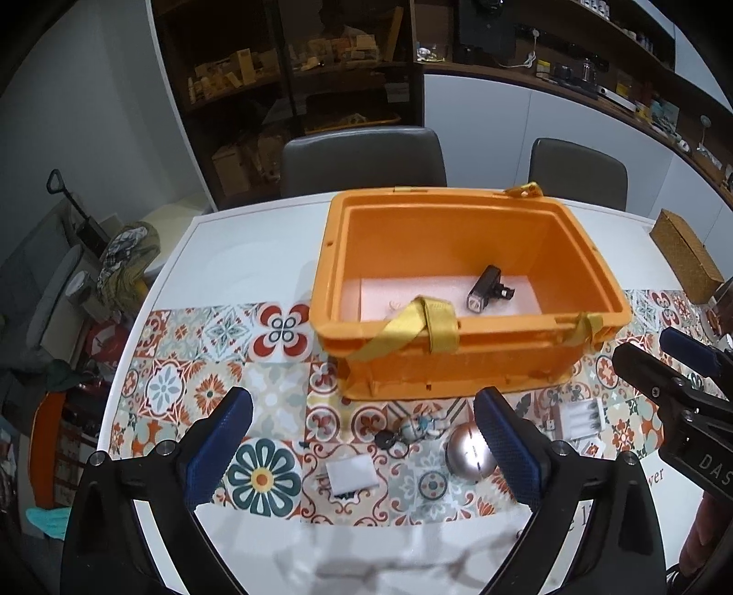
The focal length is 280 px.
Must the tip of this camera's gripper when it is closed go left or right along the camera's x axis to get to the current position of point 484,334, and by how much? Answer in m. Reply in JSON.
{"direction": "right", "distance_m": 0.086}

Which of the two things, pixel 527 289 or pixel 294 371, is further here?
pixel 527 289

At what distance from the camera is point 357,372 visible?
27.4 centimetres

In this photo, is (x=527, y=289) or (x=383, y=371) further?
(x=527, y=289)

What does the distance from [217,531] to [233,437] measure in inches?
10.64

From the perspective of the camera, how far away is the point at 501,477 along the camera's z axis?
238mm

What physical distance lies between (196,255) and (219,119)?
85.6 cm

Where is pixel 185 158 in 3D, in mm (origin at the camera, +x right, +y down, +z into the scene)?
(-934, -805, 1104)

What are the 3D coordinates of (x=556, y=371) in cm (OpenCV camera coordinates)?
(22.2, 6.9, 26.3)

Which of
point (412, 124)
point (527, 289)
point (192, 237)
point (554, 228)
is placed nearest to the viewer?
point (554, 228)

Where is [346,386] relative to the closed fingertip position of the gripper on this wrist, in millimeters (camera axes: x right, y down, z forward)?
(-18, 47, 167)

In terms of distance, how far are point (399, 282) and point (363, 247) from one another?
7.6 cm

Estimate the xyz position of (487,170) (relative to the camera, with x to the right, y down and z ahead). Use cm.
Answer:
(46.1, -52.2, 87.9)

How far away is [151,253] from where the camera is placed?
3.080 feet

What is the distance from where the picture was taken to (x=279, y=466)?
268 mm

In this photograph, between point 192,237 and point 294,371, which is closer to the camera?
point 294,371

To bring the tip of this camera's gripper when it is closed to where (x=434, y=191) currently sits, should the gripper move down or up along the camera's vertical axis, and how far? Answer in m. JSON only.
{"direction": "up", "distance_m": 0.172}

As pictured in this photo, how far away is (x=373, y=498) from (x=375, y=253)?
291 millimetres

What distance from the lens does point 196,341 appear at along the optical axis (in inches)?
14.86

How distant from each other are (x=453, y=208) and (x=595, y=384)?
12.05 inches

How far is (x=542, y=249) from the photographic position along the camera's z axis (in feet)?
1.061

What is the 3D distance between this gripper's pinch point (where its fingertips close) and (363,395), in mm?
175

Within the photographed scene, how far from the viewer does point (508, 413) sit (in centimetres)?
8.6

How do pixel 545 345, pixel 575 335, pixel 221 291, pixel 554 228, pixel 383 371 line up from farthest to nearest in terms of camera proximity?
pixel 221 291 → pixel 554 228 → pixel 383 371 → pixel 545 345 → pixel 575 335

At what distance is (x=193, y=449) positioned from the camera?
67 millimetres

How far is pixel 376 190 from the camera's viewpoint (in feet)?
0.992

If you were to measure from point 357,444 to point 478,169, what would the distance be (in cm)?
99.1
